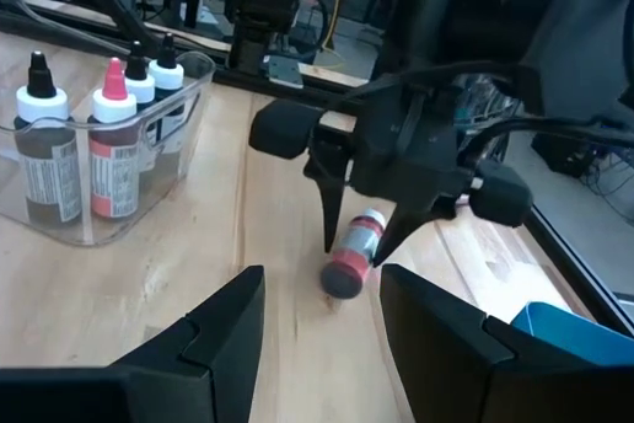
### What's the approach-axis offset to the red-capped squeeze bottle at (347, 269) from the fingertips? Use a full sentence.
Looking down the gripper's axis, the fingertips are behind the red-capped squeeze bottle at (347, 269) by 0.166m.

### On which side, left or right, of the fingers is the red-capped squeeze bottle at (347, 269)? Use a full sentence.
To center on the red-capped squeeze bottle at (347, 269), the arm must translate right.

